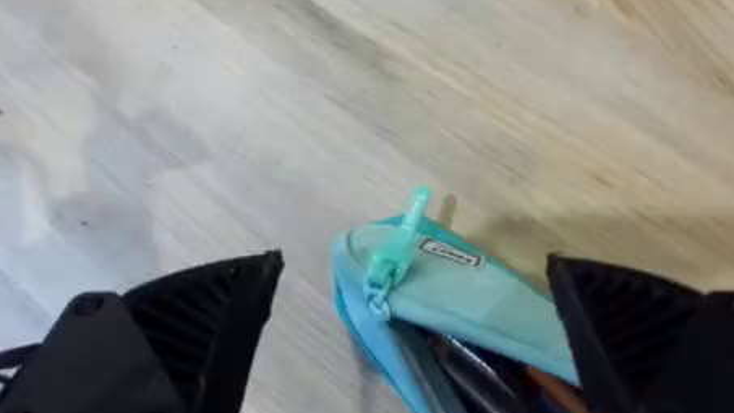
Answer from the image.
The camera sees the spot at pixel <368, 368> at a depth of 14.1 in.
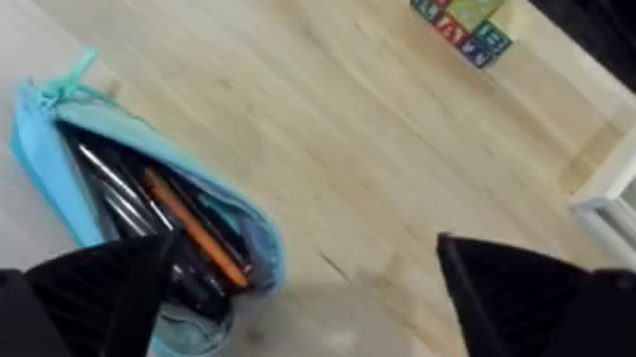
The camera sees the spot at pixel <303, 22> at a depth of 19.9 in.
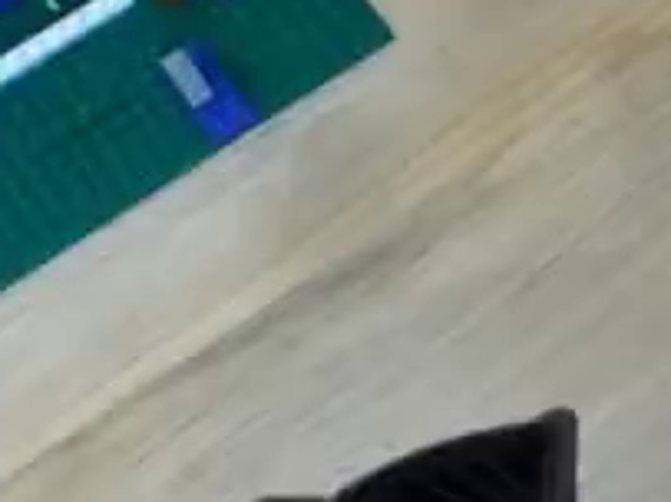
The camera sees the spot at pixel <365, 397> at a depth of 14.8 in.
